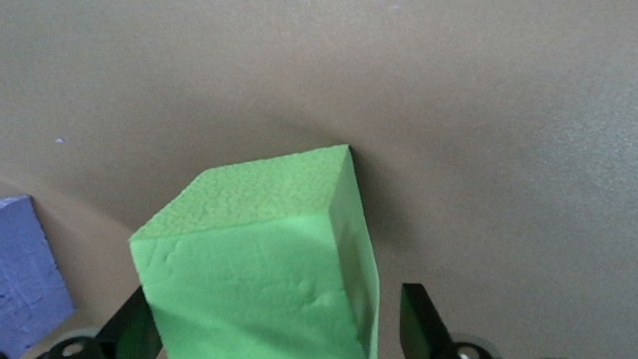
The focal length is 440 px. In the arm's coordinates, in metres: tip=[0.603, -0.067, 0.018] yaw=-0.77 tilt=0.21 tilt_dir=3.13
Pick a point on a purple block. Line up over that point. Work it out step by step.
Purple block: pixel (7, 296)
Where the gripper would land: (284, 308)
Gap right in the picture ≈ -0.117 m
Gap up in the picture ≈ -0.002 m
Picture right, in the arm's axes = (cos(yaw), sin(yaw)) = (cos(-0.77), sin(-0.77)) = (0.718, -0.696)
Picture up, in the arm's axes = (-sin(yaw), cos(yaw)) = (0.696, 0.718)
Move = gap right × picture right + gap up × picture up = -0.117 × (0.718, -0.696) + (-0.002) × (0.696, 0.718) = (-0.085, 0.080) m
Target = tip + move = (0.603, -0.067) + (-0.085, 0.080) = (0.518, 0.013) m
Length of the move = √((-0.085)² + 0.080²) = 0.117 m
Already lined up (within 0.02 m)? 0.117 ≥ 0.02, so no
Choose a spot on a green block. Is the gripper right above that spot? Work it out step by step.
Green block: pixel (256, 265)
Where the gripper would land: (284, 308)
Gap right in the picture ≈ 0.002 m
Gap up in the picture ≈ 0.038 m
Picture right, in the arm's axes = (cos(yaw), sin(yaw)) = (cos(-0.77), sin(-0.77)) = (0.718, -0.696)
Picture up, in the arm's axes = (-sin(yaw), cos(yaw)) = (0.696, 0.718)
Move = gap right × picture right + gap up × picture up = 0.002 × (0.718, -0.696) + 0.038 × (0.696, 0.718) = (0.028, 0.026) m
Target = tip + move = (0.603, -0.067) + (0.028, 0.026) = (0.631, -0.041) m
Length of the move = √(0.028² + 0.026²) = 0.038 m
Lined up (within 0.02 m)? 0.038 ≥ 0.02, so no
